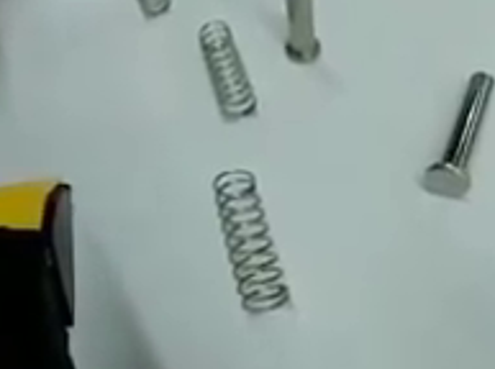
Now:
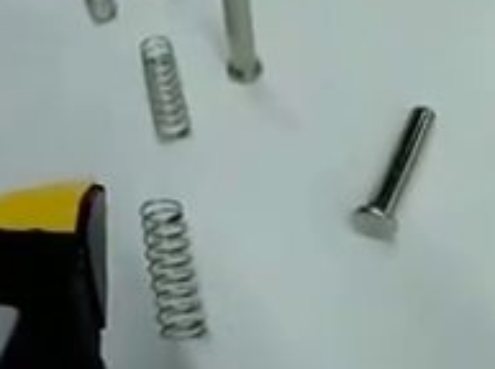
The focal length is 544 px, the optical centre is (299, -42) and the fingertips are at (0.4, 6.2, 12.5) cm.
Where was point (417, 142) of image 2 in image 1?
[480, 105]
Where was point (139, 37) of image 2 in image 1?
[197, 23]
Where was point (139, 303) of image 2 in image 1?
[218, 274]
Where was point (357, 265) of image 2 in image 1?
[430, 226]
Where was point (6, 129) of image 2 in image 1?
[58, 121]
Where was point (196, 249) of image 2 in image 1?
[268, 220]
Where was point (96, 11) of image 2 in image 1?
[148, 5]
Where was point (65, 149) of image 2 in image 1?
[123, 136]
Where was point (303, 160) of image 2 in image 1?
[369, 128]
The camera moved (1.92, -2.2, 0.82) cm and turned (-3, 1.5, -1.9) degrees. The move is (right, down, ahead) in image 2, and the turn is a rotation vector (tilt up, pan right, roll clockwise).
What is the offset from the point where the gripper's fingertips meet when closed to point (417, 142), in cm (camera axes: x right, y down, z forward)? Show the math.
Match in image 1: (480, 105)
Lens distortion: significant, but it mostly cancels in the depth
Corrected for the turn = (480, 105) rotated by (3, -1.5, 1.9) degrees = (458, 79)
Disparity in y = 79 − 142 = -63 px
Pixels from centre = 79 − (-42) = 121 px
Depth = (focal length × move down − pixels from centre × move ahead) / disparity = (544 × (-2.2) − 121 × 0.82) / (-63) = (-1196.8 − 99.22) / (-63) = -1296.02 / (-63) = 20.6 cm
Right of the camera ≈ 4.7 cm
Down from the camera ≈ 7.4 cm
From the fingertips = (right, down, depth) − fingertips = (4.7, 7.4, 20.6) − (0.4, 6.2, 12.5) = (4.3, 1.2, 8.1) cm
Between the fingers? no
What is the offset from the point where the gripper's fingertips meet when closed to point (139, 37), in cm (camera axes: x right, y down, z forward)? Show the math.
Match in image 1: (197, 23)
Lens distortion: small
Corrected for the turn = (197, 23) rotated by (3, -1.5, 1.9) degrees = (181, -9)
Disparity in y = -9 − 37 = -46 px
Pixels from centre = -9 − (-42) = 33 px
Depth = (focal length × move down − pixels from centre × move ahead) / disparity = (544 × (-2.2) − 33 × 0.82) / (-46) = (-1196.8 − 27.06) / (-46) = -1223.86 / (-46) = 26.6 cm
Right of the camera ≈ -8.2 cm
Down from the camera ≈ 4.0 cm
From the fingertips = (right, down, depth) − fingertips = (-8.2, 4.0, 26.6) − (0.4, 6.2, 12.5) = (-8.6, -2.2, 14.1) cm
Between the fingers? no
